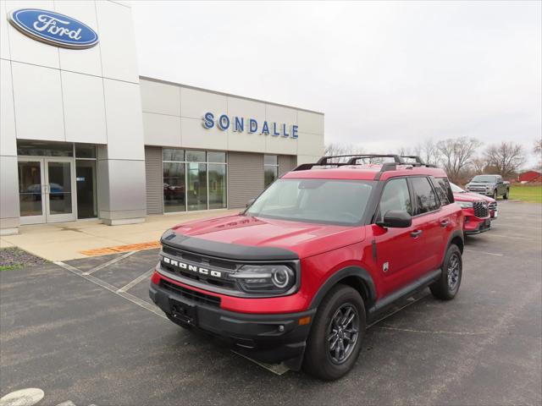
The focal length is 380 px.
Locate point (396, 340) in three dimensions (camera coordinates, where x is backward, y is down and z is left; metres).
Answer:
(-4.10, 1.49, -1.36)

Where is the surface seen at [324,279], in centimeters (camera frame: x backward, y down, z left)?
(-307, 62, -44)

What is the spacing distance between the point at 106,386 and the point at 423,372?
279cm

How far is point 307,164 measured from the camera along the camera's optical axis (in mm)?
5277

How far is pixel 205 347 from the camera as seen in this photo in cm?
386

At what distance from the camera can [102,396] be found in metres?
3.04

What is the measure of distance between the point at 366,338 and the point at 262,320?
1.80 m

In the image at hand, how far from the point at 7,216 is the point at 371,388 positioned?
11839mm

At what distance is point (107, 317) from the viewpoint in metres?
4.73

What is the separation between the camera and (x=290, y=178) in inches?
190

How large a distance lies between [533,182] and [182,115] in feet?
246

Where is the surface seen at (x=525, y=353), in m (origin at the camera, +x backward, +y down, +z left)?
(-3.86, 1.53, -2.60)

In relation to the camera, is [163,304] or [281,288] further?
[163,304]

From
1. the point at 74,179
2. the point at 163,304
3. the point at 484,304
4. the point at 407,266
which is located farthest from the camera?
the point at 74,179

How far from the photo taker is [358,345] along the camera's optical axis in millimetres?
3473

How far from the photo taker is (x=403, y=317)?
4.78m

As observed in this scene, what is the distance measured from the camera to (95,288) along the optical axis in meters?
5.94

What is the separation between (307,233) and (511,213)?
1991 centimetres

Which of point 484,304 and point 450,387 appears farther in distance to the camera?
point 484,304

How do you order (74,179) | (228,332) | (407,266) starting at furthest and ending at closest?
(74,179) → (407,266) → (228,332)

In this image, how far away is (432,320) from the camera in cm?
471

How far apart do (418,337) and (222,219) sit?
8.37 ft
